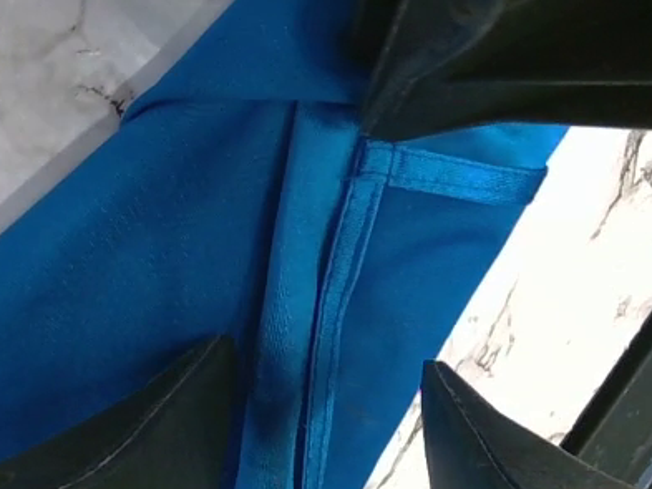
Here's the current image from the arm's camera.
Along the camera's viewing axis, the point at (x=216, y=299) is 14.8 centimeters out.
The camera's distance to the point at (x=403, y=10) comes out to 10.0 centimeters.
The actual distance between the point at (x=403, y=10) and the point at (x=161, y=327) is close to 8.3 centimeters.
Along the camera's viewing axis, the point at (x=103, y=159) is 12.8 centimeters out.
Along the camera's viewing axis, the point at (x=412, y=32) is 9.9 centimeters out.
The estimated depth of the point at (x=161, y=327) from the camera is 14.2 centimeters.
